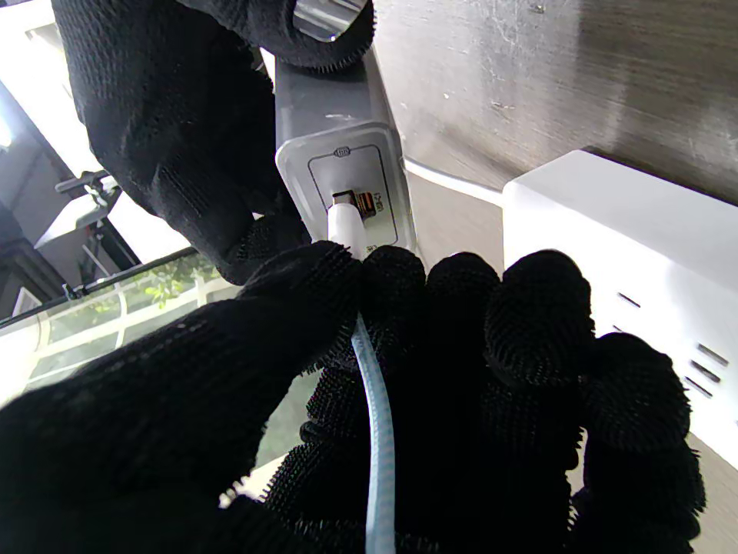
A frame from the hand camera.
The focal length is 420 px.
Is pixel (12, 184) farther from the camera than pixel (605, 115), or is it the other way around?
pixel (12, 184)
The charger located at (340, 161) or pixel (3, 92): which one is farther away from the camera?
pixel (3, 92)
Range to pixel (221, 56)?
around 14.5 cm
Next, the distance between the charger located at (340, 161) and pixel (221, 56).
around 6.8 cm
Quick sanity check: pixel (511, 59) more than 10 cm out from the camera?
yes
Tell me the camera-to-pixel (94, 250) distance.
around 279.1 cm
